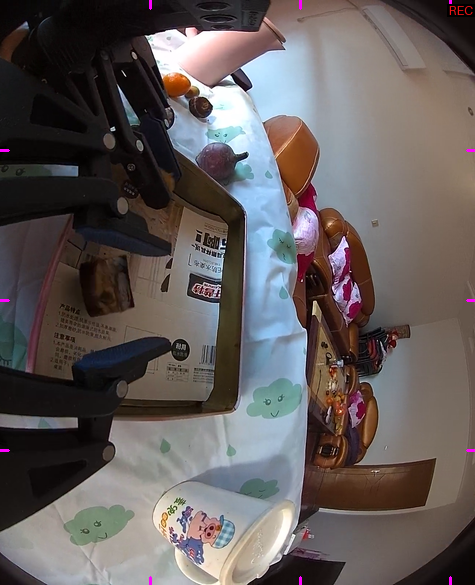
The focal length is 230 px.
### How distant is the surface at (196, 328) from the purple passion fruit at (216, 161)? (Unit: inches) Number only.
7.7

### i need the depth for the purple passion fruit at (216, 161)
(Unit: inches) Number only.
9.3

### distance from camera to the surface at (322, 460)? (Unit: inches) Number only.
85.3

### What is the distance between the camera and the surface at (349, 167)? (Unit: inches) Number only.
73.4

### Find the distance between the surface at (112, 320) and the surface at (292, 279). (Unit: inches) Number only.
8.2

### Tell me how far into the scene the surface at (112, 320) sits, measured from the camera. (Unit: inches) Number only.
5.8

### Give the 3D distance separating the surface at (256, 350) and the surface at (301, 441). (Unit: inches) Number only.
5.3

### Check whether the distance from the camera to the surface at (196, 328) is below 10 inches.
yep

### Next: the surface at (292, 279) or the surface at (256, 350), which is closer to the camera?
surface at (256, 350)

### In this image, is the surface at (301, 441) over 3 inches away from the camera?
yep

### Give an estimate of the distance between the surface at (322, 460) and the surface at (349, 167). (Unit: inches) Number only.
141.5

